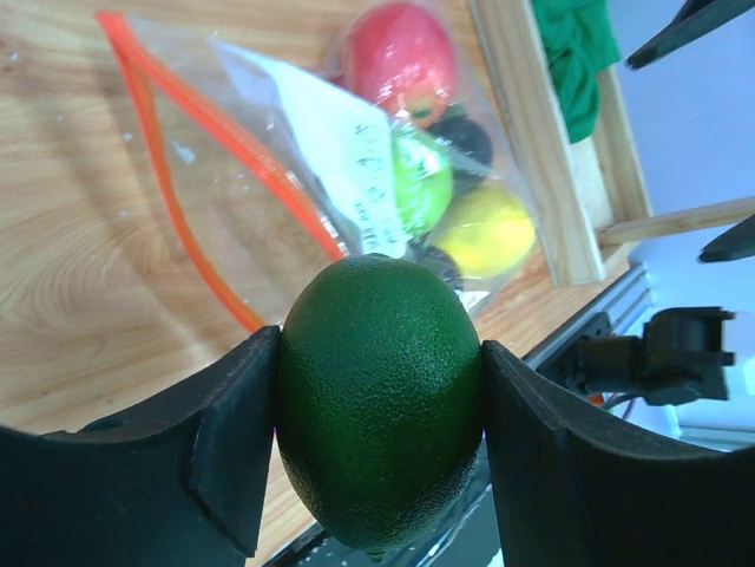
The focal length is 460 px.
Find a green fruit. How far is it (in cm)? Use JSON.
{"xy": [379, 414], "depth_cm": 10.9}
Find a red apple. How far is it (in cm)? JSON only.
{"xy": [396, 50], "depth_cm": 28.3}
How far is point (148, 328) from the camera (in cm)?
22.4
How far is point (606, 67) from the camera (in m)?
0.600
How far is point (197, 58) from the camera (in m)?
0.180
